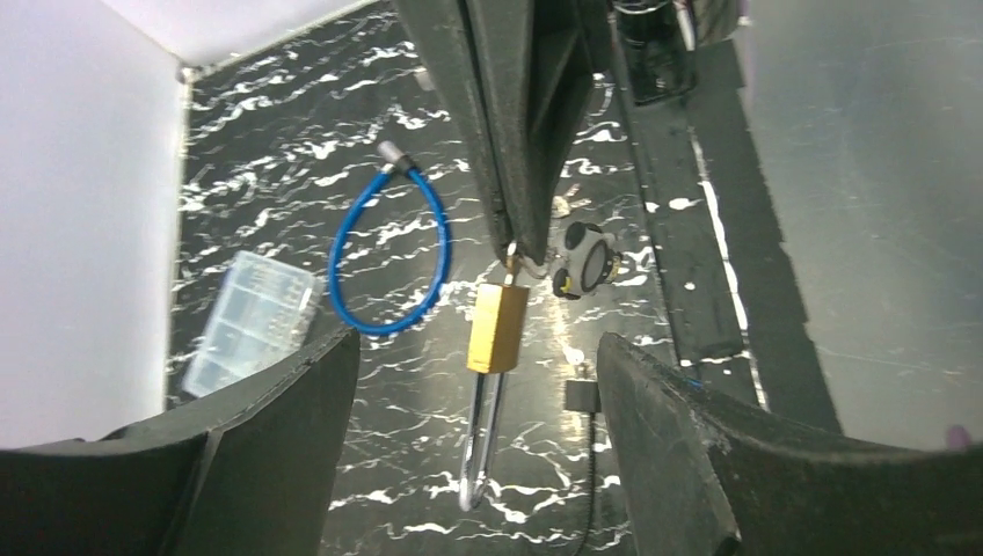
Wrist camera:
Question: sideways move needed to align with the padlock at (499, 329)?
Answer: right by 0.007 m

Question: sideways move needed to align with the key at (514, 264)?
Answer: right by 0.012 m

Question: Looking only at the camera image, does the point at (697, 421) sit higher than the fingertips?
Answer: no

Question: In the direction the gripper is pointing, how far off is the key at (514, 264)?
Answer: about 0.023 m

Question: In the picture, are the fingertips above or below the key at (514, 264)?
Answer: below

